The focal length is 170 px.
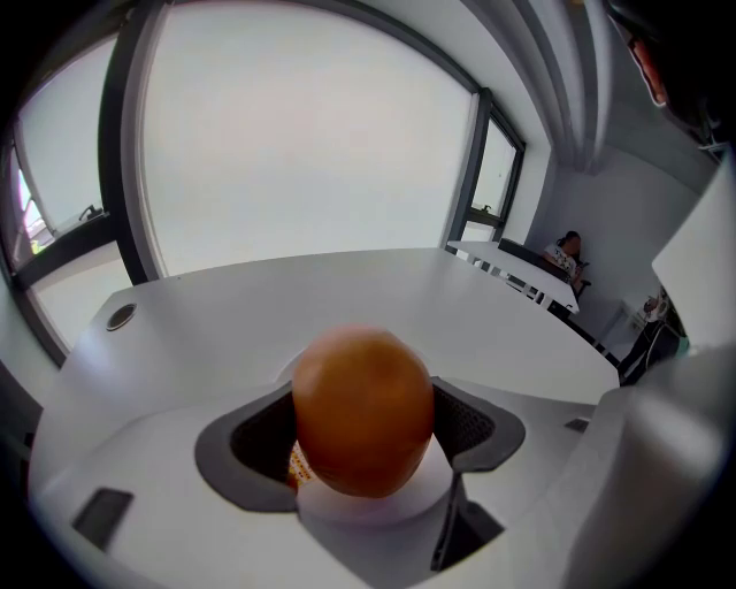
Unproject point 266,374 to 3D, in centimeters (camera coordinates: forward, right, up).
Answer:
(15.6, -10.6, -8.2)

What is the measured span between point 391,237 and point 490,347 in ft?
2.736

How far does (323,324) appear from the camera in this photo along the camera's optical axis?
0.732 ft

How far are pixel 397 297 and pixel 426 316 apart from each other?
6.0cm

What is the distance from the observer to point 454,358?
0.672ft

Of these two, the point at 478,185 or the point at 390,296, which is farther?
the point at 478,185

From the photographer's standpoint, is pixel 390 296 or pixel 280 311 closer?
pixel 280 311

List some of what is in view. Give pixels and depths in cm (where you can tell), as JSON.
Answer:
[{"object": "white plate", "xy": [397, 509]}, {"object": "orange fruit", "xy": [362, 408], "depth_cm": 5.1}]

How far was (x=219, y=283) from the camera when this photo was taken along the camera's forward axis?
0.822 feet

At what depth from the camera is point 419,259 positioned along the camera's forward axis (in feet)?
1.458

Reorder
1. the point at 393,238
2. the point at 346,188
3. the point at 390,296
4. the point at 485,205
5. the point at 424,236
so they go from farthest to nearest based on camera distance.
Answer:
the point at 485,205 → the point at 424,236 → the point at 393,238 → the point at 346,188 → the point at 390,296

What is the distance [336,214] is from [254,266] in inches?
20.12

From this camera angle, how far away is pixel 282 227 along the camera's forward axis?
62.4 cm

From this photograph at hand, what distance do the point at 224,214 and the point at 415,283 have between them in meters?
0.676

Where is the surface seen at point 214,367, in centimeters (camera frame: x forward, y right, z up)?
(14.5, -16.8, -7.9)

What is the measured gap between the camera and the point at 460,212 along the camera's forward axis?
103.8cm

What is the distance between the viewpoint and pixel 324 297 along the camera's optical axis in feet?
0.878

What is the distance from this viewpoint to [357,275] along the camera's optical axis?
1.095 feet
